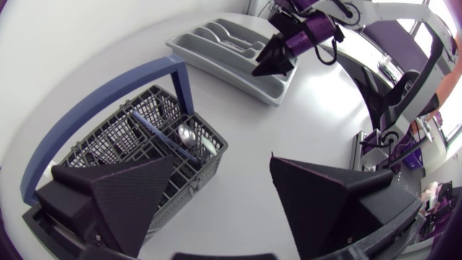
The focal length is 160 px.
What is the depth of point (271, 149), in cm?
32.9
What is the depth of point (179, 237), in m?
0.211
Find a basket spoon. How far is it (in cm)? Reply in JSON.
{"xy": [189, 135], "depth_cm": 17.1}
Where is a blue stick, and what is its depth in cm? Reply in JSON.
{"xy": [160, 135], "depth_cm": 17.8}
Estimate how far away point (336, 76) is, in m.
0.557
